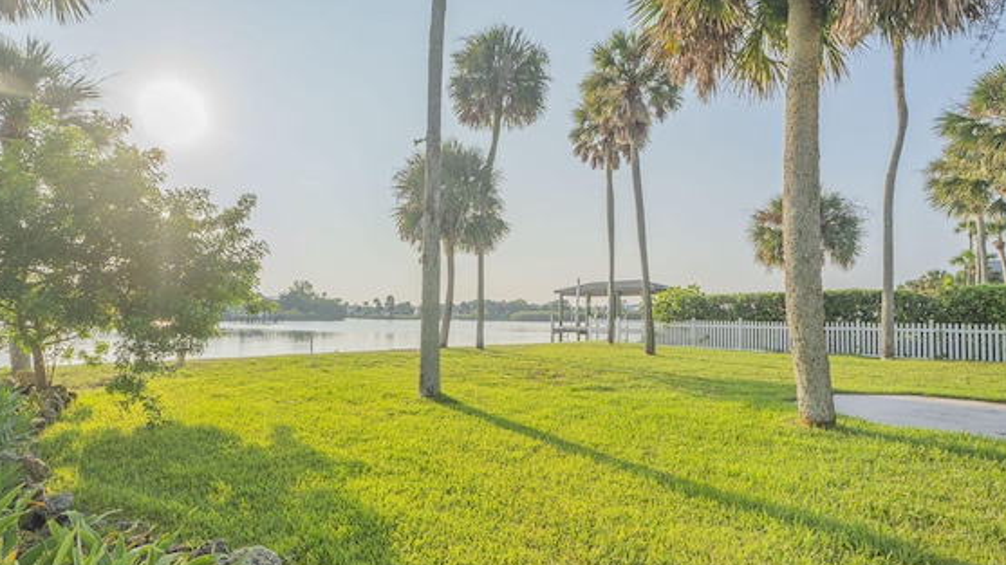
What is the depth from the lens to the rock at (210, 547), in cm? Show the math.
Opposite edges: (193, 549), (228, 548)
Real size across the line of sight ≈ 17.0 cm
Size in the image = √((228 − 193)² + (549 − 548)²) = 35 px
Focal length ≈ 480 px
Distance from the camera = focal length × real size / size in the image = 480 × 17.0 / 35 = 233.1 cm
